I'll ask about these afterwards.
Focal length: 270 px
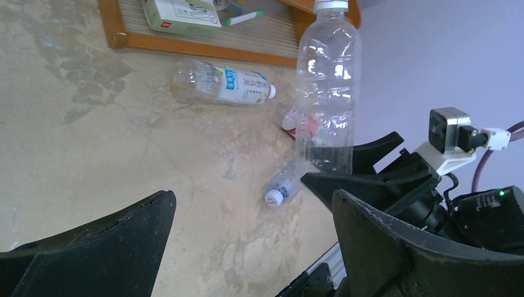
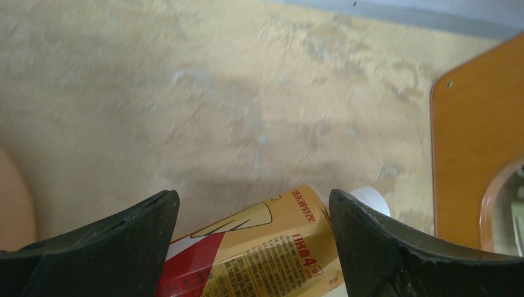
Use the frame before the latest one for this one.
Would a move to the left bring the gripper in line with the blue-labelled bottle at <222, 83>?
yes

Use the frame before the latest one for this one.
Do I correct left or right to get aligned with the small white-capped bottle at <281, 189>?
right

